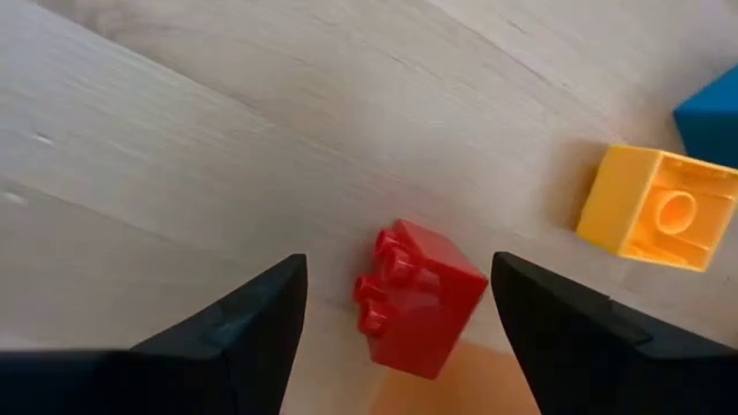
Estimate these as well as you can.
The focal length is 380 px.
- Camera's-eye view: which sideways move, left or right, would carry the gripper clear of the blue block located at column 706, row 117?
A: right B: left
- B
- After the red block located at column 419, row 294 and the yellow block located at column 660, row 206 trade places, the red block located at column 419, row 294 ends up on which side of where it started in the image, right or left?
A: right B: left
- A
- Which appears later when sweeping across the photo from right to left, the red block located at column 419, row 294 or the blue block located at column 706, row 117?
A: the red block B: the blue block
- A
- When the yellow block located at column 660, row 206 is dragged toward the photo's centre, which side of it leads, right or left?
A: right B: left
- B
